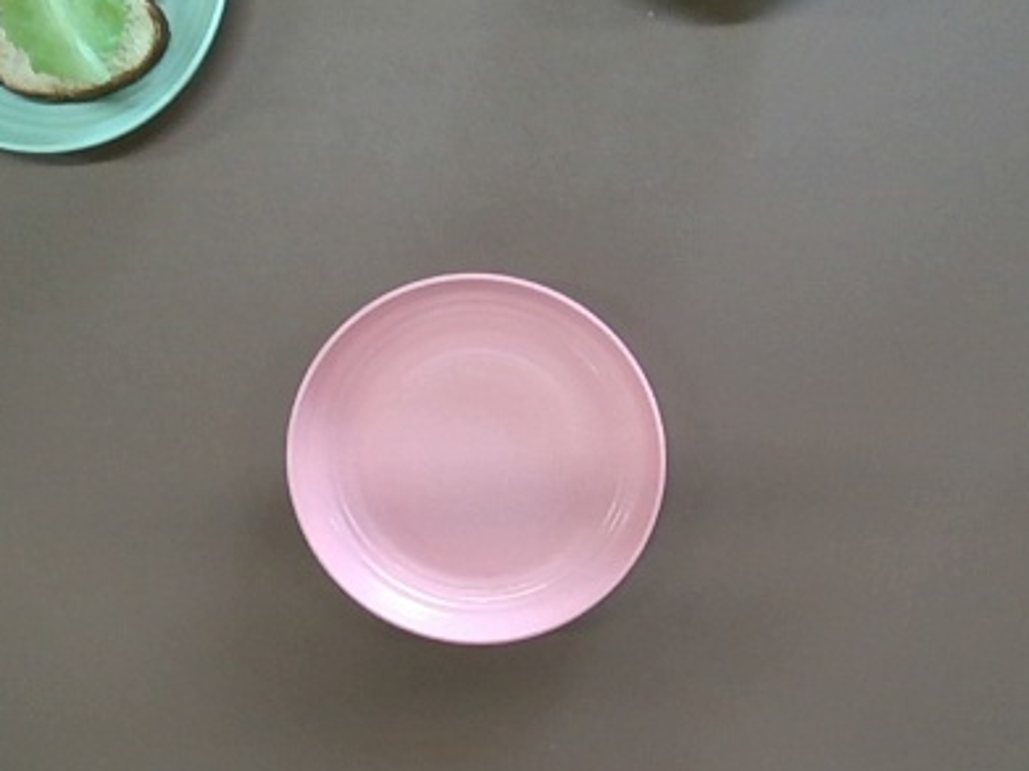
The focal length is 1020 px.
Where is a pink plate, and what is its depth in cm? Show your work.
Position in the image: (472, 424)
Opposite edges: (344, 326), (608, 591)
Size in pixels = sqrt((608 - 344)^2 + (591 - 326)^2) = 374 px
True size ≈ 19.6 cm
Distance = focal length * true size / size in pixels = 1020 * 19.6 / 374 = 53.5 cm
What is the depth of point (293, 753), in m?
0.59
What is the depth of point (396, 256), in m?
0.54
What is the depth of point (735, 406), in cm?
55.1
